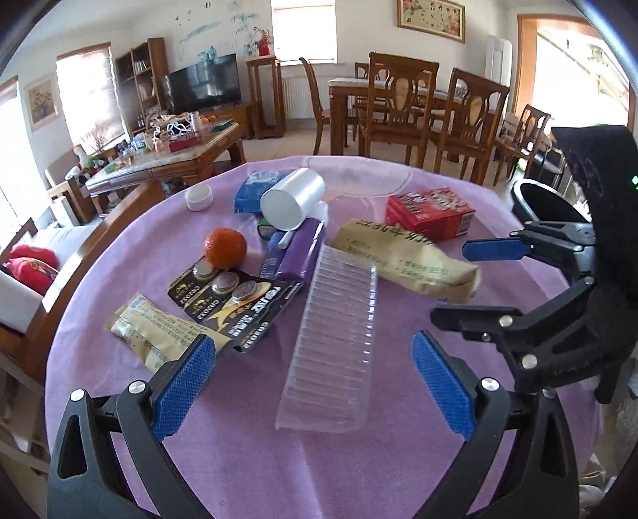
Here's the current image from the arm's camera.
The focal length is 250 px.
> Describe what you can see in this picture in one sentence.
A robot gripper with blue pads reaches toward a round table with a purple cloth, holding an orange fruit, a tipped white cup, packets and other small items, with a dining table and a television in the room behind.
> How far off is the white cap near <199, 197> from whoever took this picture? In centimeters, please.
about 26.2 centimeters
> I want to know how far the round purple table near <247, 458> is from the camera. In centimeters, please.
about 10.2 centimeters
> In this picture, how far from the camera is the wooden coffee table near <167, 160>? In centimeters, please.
about 130.7 centimeters
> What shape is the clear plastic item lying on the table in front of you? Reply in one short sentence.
It is a long, ridged rectangle.
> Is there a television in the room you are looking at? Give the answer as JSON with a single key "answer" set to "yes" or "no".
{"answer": "yes"}
